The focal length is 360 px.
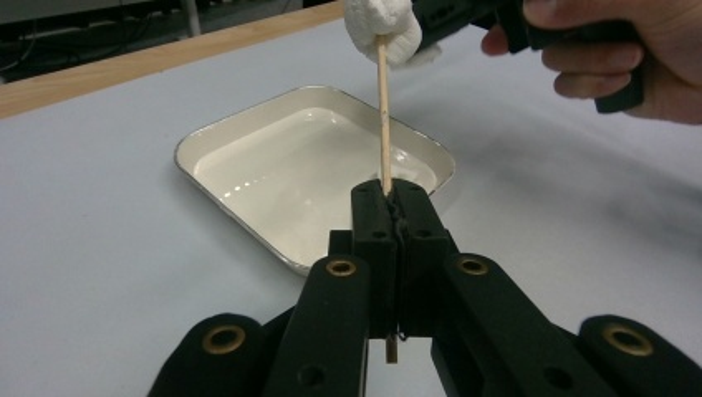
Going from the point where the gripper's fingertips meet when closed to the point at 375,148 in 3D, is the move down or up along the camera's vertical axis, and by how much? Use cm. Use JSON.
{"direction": "up", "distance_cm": 4.8}

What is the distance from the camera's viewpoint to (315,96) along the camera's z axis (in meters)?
0.311

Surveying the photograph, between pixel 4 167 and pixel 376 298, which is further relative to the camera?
pixel 4 167

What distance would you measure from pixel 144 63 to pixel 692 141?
0.564m

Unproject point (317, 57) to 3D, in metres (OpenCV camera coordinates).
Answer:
(-0.037, -0.155, 0.391)

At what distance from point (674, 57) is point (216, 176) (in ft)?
0.893

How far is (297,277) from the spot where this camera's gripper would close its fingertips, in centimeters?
10.0

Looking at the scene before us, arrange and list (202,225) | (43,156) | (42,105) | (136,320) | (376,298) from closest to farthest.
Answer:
(376,298)
(136,320)
(202,225)
(43,156)
(42,105)

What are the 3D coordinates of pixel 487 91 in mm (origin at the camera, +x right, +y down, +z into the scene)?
(143, -113, 376)

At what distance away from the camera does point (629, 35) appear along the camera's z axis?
191 mm

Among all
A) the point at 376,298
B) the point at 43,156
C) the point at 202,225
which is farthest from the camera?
the point at 43,156

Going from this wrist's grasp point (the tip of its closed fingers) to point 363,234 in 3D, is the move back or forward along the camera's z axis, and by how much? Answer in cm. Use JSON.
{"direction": "back", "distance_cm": 3.2}

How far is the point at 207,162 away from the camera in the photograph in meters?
0.253

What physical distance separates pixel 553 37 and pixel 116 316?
0.878ft

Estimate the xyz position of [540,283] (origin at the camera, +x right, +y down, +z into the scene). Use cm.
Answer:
(11.2, 5.0, 21.2)

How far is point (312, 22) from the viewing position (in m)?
0.506

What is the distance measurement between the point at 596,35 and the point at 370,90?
7.69 inches

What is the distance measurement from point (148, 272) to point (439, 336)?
171 millimetres

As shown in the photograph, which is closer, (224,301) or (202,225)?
(224,301)

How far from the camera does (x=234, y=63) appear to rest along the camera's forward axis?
0.363 metres

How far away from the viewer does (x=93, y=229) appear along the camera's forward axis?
20.7cm

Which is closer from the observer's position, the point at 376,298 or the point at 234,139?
the point at 376,298

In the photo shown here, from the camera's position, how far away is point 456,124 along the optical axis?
324mm

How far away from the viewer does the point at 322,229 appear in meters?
0.222

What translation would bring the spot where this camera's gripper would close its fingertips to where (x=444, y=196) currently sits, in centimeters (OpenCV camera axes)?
(5.7, -1.0, 14.3)

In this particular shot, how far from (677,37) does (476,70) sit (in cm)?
24.3

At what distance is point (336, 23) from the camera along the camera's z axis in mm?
468
